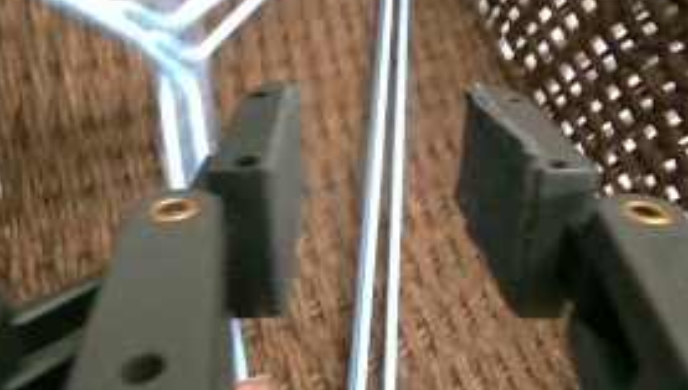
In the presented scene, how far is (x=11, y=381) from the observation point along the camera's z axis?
2.42 inches

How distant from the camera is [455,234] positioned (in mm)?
240

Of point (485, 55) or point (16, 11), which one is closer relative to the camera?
point (16, 11)

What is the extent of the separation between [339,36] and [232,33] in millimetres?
52

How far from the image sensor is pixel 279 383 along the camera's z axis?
19.2 cm

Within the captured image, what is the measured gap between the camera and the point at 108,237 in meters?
0.192

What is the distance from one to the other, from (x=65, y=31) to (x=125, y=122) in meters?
0.048

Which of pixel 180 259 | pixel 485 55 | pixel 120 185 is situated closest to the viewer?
pixel 180 259

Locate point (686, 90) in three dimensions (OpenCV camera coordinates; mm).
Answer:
(134, -41, 206)

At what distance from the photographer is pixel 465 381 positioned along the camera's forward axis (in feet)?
0.701

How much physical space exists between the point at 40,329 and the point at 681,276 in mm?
80

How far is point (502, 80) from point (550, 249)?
0.221 m

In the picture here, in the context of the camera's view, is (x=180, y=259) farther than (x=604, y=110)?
No

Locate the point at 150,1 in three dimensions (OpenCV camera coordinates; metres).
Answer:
(-0.086, -0.086, 0.237)

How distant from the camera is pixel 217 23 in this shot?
243mm

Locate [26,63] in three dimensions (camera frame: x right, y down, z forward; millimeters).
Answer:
(-122, -51, 206)

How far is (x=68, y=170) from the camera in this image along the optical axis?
19.6cm

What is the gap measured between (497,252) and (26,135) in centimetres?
17.7

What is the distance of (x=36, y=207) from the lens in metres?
0.187

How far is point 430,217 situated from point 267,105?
147 millimetres

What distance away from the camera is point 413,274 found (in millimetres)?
225

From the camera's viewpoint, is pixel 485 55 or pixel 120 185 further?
pixel 485 55

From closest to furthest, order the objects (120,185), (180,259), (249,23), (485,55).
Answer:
(180,259)
(120,185)
(249,23)
(485,55)
